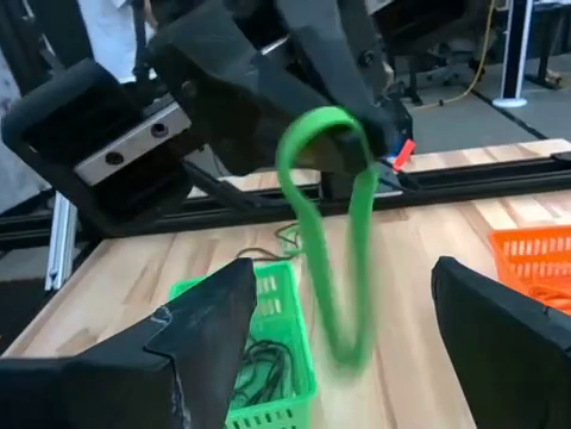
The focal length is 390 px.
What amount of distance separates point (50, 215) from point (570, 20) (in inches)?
223.86

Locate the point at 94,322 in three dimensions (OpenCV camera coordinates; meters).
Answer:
(-0.203, 0.115, 0.429)

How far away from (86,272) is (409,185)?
1.491 feet

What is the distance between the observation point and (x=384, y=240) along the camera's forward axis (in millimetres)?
476

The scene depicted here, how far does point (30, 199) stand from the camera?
2.861m

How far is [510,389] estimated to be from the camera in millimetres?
70

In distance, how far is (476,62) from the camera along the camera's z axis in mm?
4153

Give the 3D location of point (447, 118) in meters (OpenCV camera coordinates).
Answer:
(1.468, -0.865, 3.395)

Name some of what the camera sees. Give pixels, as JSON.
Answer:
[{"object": "green band", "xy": [333, 227]}]

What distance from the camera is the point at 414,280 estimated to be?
1.314ft

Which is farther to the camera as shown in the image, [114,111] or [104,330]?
[104,330]

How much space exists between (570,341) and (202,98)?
0.390 ft

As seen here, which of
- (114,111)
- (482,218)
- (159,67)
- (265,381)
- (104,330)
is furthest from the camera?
(482,218)

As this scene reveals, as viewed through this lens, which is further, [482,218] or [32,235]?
[32,235]

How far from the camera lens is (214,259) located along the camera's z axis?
50.2 cm

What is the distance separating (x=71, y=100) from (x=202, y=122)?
4.5 centimetres

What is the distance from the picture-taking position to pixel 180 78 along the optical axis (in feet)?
0.417

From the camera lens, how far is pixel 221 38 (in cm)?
11.9
